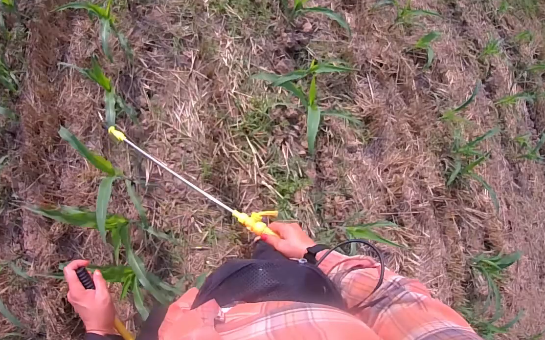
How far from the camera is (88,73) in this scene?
3.289 feet

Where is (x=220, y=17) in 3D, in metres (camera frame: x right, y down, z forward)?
(-0.268, -0.807, 1.437)

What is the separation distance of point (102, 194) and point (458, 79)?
2.11 meters

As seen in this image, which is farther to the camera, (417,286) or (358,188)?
(358,188)

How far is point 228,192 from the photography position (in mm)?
1219

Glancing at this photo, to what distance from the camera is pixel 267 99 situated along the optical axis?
4.428ft

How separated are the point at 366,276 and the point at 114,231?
79.2 cm

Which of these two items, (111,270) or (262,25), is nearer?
(111,270)

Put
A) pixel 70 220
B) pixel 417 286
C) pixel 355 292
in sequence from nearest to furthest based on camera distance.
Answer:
pixel 417 286 < pixel 355 292 < pixel 70 220

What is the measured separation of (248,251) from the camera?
47.41 inches

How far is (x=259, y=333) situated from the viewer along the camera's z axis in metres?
0.24

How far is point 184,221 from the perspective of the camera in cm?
121.1

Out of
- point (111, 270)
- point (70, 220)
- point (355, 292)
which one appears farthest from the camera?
point (111, 270)

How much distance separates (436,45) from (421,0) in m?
0.46

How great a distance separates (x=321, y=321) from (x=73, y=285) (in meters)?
0.36

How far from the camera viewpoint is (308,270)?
395mm

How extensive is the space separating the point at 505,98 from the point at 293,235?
2.26 meters

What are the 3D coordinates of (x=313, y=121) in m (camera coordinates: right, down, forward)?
(0.154, -0.181, 1.112)

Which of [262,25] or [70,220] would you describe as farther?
[262,25]

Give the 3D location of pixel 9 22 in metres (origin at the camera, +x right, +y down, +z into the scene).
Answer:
(-1.527, -0.833, 1.084)

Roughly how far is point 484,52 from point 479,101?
1.767 ft

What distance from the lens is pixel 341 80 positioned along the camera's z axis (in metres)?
1.42

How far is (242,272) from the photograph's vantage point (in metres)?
0.39
